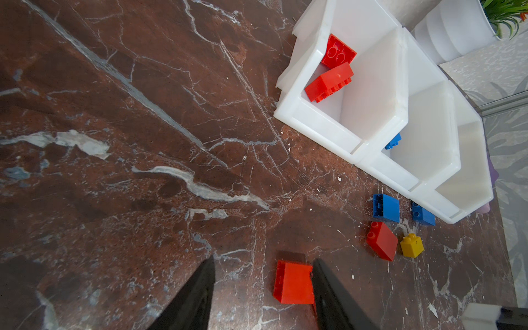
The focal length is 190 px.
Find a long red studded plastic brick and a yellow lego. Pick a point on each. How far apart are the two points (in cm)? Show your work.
Long red studded plastic brick: at (332, 80), depth: about 23.2 cm
Yellow lego: at (411, 244), depth: about 27.4 cm
Difference across the image: about 24.7 cm
Depth difference = 27.4 - 23.2 = 4.2 cm
Total distance = sqrt(difference across the image^2 + depth difference^2) = sqrt(24.7^2 + 4.2^2) = 25.1 cm
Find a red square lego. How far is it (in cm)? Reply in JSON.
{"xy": [294, 288], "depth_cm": 17.6}
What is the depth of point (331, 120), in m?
0.200
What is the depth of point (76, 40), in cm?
14.7
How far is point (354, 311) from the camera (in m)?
0.062
